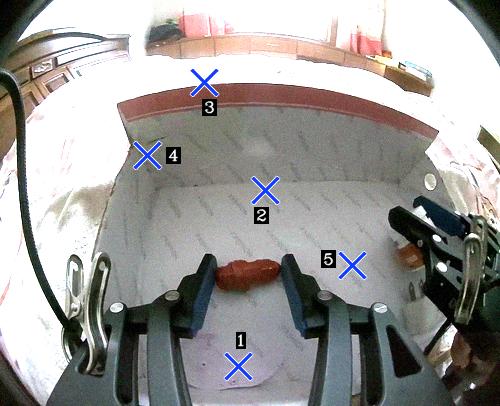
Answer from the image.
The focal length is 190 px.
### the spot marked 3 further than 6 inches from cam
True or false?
true

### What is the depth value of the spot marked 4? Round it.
5 inches

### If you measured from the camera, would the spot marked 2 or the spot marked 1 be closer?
the spot marked 1

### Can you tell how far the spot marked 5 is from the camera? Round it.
5 inches

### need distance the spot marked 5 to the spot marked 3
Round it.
15 inches

